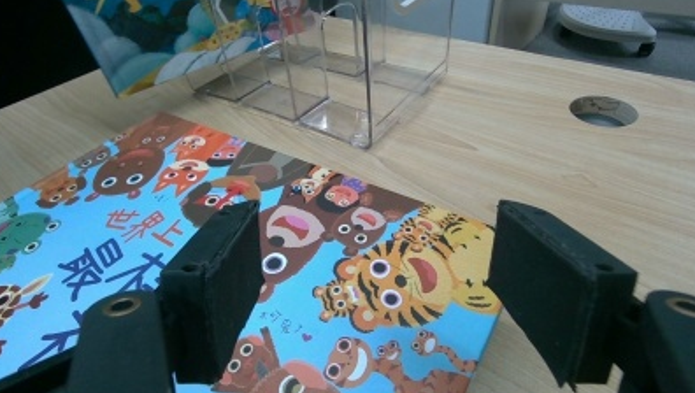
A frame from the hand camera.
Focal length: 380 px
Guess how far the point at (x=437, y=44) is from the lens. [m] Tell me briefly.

From where the picture was taken, the point at (x=437, y=44) is about 0.345 meters away.

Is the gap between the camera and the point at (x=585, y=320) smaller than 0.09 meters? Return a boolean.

true

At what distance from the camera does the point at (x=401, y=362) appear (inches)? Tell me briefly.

The distance from the camera to the point at (x=401, y=362) is 5.1 inches.

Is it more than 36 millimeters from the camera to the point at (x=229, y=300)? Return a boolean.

true

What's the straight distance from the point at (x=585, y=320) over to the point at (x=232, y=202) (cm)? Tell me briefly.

The distance from the point at (x=585, y=320) to the point at (x=232, y=202) is 16.9 centimeters.

